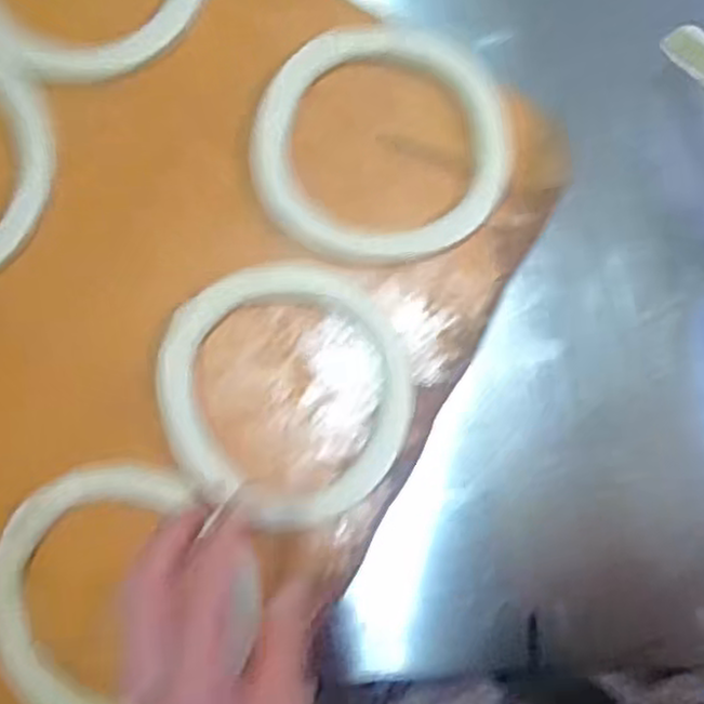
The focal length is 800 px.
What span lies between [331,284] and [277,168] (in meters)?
0.084

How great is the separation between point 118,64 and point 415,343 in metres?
0.260

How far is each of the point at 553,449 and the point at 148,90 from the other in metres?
0.346

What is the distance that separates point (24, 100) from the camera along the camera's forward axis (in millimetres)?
525

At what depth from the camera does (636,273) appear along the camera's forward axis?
0.493 m

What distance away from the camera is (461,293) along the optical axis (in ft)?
1.626

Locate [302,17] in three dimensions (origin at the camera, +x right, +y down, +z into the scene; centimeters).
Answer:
(-3.1, -22.6, 53.2)

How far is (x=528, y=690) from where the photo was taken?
0.443m

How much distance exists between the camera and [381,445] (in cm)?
49.3

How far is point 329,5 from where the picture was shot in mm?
534

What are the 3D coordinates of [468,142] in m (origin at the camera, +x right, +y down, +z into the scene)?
(0.078, -0.138, 0.509)

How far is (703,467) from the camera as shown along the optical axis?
0.489 m

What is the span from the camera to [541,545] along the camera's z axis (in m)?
0.494

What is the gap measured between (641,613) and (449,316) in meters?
0.216

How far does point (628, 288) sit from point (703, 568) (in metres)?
0.178

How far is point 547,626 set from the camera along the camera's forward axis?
487 millimetres

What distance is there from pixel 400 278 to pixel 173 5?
23.3 cm

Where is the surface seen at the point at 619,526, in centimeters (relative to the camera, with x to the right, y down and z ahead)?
(16.9, 10.7, 49.3)
